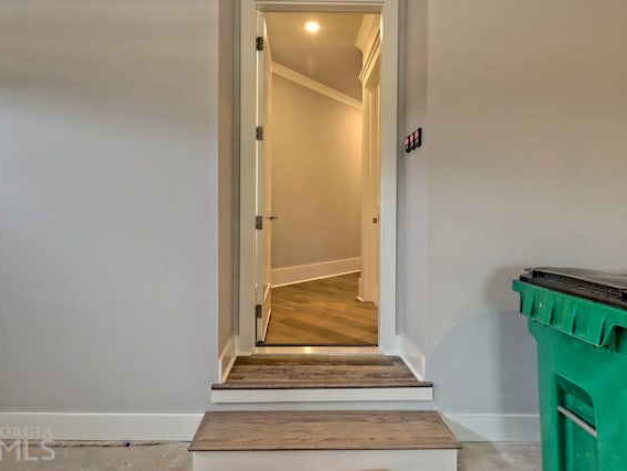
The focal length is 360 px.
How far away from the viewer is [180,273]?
1709mm

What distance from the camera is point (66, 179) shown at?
5.60 ft

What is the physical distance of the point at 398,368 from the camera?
6.22ft

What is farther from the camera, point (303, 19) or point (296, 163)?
point (296, 163)

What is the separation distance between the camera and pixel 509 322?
1723mm

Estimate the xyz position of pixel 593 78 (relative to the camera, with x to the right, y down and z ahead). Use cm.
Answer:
(133, -74, 172)

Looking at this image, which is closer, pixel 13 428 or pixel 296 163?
pixel 13 428

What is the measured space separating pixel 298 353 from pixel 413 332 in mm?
678

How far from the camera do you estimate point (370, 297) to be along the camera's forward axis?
356 cm

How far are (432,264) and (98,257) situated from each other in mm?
1586

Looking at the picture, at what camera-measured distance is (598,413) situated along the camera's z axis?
1.02 meters

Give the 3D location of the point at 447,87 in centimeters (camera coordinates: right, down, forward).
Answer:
(63, -70, 171)

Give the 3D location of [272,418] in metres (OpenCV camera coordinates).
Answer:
(-0.19, 0.84, 1.65)

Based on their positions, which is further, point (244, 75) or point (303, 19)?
point (303, 19)

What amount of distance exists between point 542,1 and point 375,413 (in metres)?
2.10

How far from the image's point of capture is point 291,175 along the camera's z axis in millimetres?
4557

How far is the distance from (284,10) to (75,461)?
2526 mm

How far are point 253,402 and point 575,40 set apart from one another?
7.50 feet

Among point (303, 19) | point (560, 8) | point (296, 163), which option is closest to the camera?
point (560, 8)

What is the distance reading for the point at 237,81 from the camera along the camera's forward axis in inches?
80.6

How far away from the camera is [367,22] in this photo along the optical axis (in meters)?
2.99

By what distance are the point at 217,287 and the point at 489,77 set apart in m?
1.63

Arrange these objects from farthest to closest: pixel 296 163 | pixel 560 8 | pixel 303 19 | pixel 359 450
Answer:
pixel 296 163 → pixel 303 19 → pixel 560 8 → pixel 359 450
